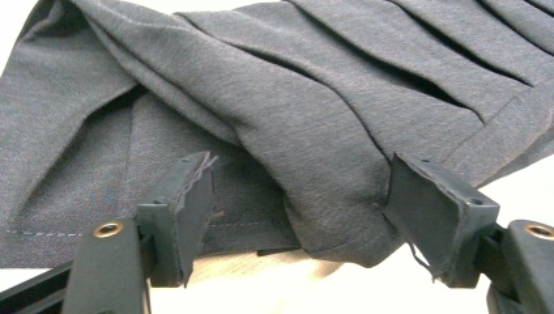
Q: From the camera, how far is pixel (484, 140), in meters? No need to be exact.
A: Somewhere near 0.12 m.
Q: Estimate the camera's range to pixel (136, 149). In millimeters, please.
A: Looks like 117 mm.
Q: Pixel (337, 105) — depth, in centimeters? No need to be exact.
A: The depth is 11 cm.
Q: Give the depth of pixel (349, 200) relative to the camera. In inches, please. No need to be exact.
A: Maybe 4 in.
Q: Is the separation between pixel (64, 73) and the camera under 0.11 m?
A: No
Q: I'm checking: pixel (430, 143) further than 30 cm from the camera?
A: No
